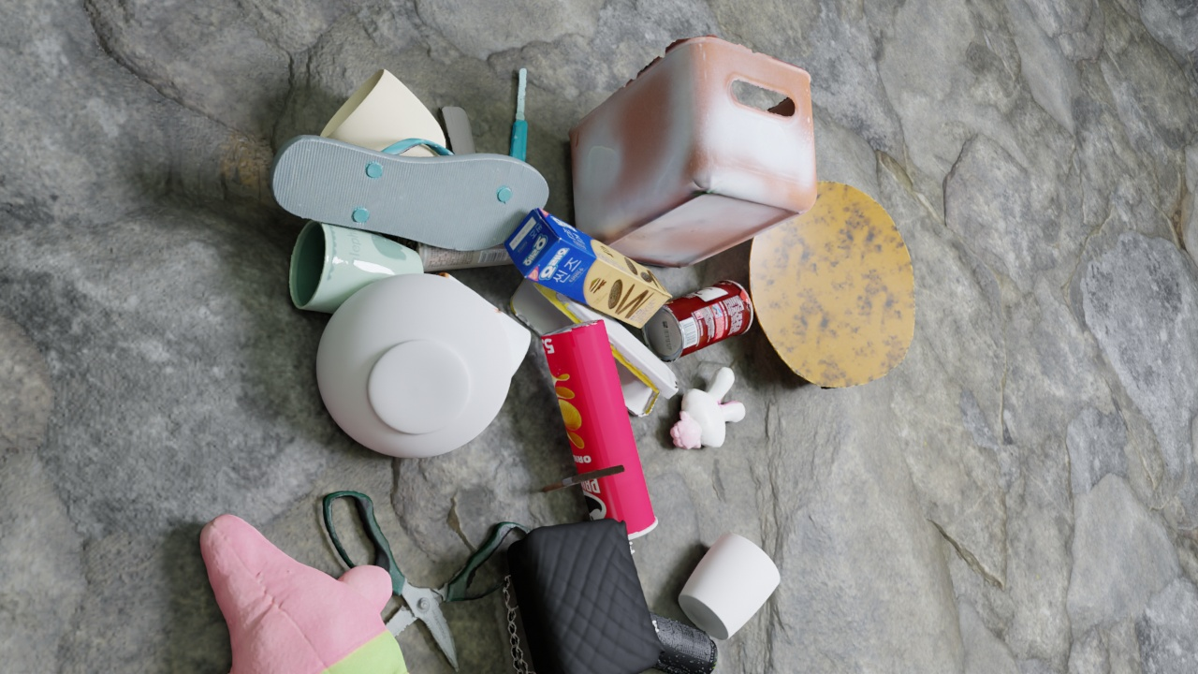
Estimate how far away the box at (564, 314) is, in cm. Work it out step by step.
Edge pixels: (524, 280), (665, 399)
Physical size: about 20.5 cm
Size in pixels = sqrt((665 - 524)^2 + (399 - 280)^2) = 185 px
Focal length: about 860 px
Distance = focal length * physical size / size in pixels = 860 * 20.5 / 185 = 95.3 cm
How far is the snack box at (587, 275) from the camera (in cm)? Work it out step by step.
Edge pixels: (512, 232), (655, 312)
Physical size: about 17.4 cm
Size in pixels = sqrt((655 - 512)^2 + (312 - 232)^2) = 164 px
Distance = focal length * physical size / size in pixels = 860 * 17.4 / 164 = 91.2 cm
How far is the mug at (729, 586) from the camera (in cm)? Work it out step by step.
Edge pixels: (760, 547), (697, 627)
Physical size: about 11.3 cm
Size in pixels = sqrt((760 - 697)^2 + (627 - 547)^2) = 102 px
Distance = focal length * physical size / size in pixels = 860 * 11.3 / 102 = 95.3 cm
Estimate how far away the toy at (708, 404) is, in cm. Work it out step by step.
Edge pixels: (733, 372), (675, 446)
Physical size: about 11.2 cm
Size in pixels = sqrt((733 - 675)^2 + (446 - 372)^2) = 94 px
Distance = focal length * physical size / size in pixels = 860 * 11.2 / 94 = 102.5 cm
